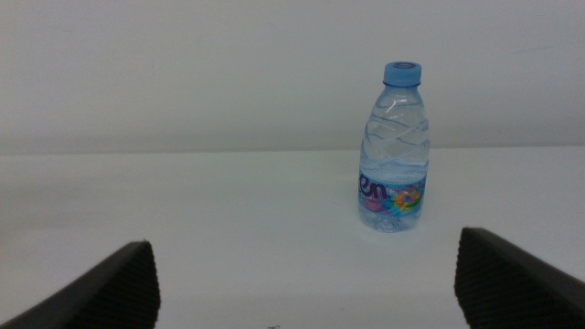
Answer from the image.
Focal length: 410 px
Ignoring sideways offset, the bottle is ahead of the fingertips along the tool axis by 257 millimetres.
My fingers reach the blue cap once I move 90 millimetres right, 25 millimetres up and 265 millimetres forward.
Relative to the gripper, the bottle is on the right.
